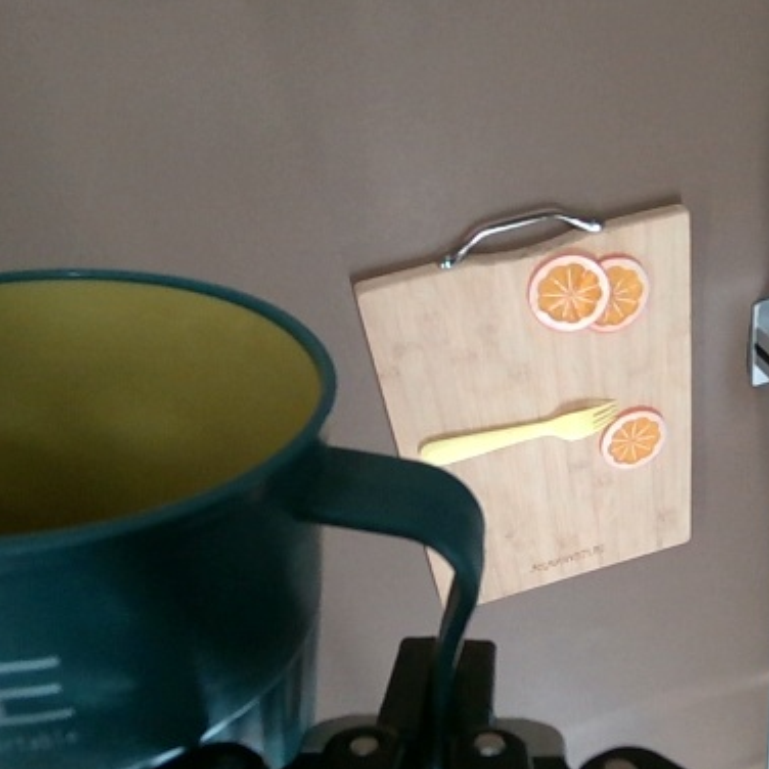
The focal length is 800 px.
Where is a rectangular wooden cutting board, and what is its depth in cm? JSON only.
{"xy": [463, 354], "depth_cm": 57.0}
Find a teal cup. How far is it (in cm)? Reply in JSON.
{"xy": [91, 479], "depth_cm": 15.6}
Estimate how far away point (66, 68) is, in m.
0.427
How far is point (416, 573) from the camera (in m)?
0.702
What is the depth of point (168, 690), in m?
0.104
